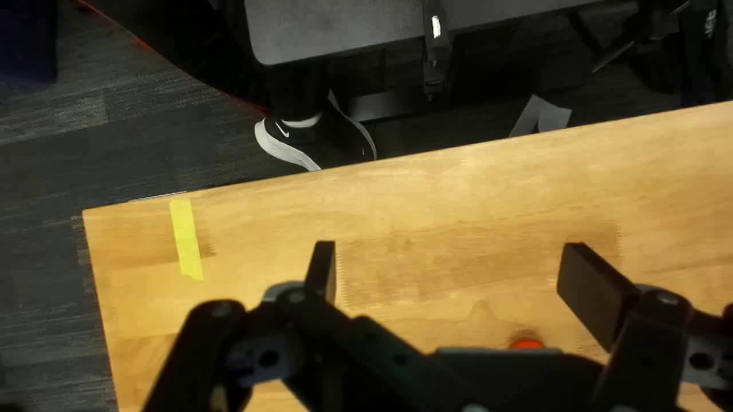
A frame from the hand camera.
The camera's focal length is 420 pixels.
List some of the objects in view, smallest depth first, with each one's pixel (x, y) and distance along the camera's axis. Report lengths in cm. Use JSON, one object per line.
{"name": "yellow tape strip", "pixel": [181, 211], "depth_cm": 45.6}
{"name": "black sneaker", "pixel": [336, 139], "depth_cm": 104.0}
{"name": "gray paper piece", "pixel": [539, 114], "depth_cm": 112.0}

